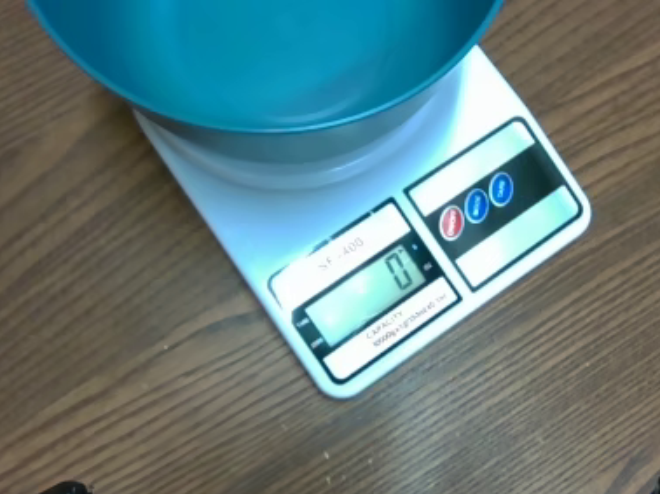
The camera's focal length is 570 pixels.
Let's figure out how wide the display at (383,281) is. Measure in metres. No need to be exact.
0.02
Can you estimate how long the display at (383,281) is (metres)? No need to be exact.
0.05
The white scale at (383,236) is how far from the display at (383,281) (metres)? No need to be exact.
0.02
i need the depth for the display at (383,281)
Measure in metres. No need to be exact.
0.25
